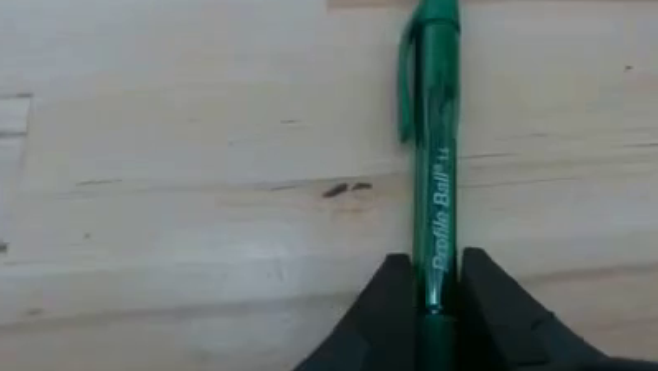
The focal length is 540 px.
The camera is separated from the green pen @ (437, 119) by 3.7 inches.
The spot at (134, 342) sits 3.4 inches from the camera.
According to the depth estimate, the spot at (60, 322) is 3.4 inches from the camera.
